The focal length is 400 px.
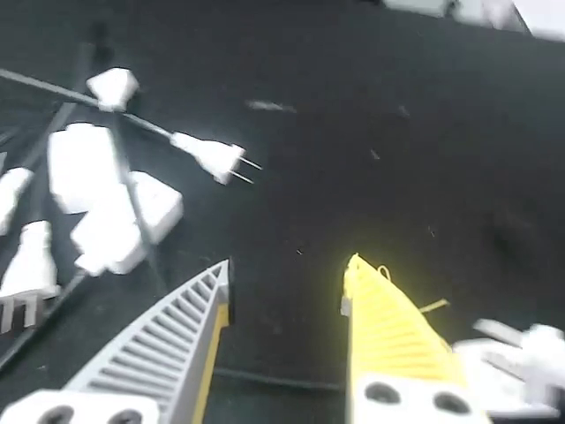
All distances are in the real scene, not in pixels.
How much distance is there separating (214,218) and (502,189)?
7.74 inches

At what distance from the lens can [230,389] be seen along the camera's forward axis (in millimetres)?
176

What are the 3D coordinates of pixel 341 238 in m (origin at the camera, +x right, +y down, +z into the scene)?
(0.040, 0.019, 0.230)

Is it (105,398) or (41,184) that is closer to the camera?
(105,398)

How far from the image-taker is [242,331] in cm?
19.1

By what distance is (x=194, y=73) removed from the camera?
29.5 cm

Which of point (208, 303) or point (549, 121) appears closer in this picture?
point (208, 303)

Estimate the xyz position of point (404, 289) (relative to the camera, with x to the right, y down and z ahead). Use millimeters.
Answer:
(72, 45, 218)

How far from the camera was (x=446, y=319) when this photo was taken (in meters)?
0.212

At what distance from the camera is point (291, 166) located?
0.841 feet

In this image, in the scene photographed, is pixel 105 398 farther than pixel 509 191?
No

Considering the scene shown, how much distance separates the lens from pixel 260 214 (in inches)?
9.11

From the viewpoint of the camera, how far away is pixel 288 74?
0.313 meters

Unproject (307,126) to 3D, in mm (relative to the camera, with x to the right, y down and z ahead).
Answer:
(25, -55, 281)

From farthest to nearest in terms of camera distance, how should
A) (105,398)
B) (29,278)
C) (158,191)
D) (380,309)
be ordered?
(158,191), (29,278), (380,309), (105,398)

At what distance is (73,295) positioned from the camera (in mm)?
187

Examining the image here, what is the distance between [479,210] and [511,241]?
0.026m

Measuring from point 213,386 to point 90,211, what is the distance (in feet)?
0.348

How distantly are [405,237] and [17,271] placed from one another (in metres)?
0.200

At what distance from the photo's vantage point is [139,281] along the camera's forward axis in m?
0.196

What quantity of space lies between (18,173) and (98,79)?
0.263 ft

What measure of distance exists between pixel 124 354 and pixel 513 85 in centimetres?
38.6

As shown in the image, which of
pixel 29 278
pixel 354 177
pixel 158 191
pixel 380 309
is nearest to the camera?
pixel 380 309
